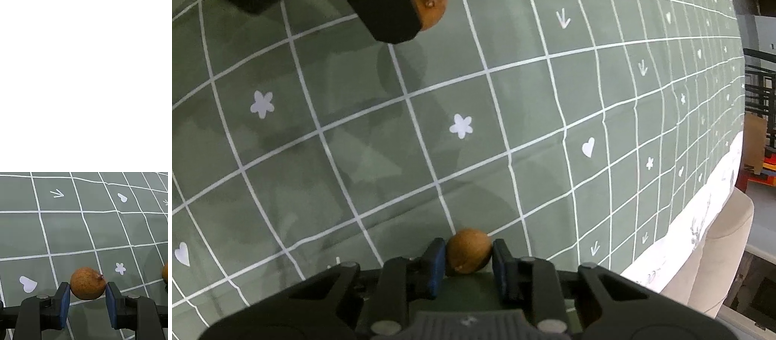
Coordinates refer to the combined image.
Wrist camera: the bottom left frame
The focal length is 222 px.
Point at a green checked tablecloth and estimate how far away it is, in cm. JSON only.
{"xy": [0, 191], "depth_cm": 20.5}
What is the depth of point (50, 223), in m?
0.217
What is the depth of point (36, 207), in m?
0.218
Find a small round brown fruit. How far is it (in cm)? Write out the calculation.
Position in the image: (88, 284)
Edge pixels: (88, 267), (88, 300)
Apparent size = 300 - 267 = 33 px
Actual size: about 2.3 cm
Distance from the camera = focal length * actual size / apparent size = 222 * 2.3 / 33 = 15.5 cm
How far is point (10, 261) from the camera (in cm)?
17.9
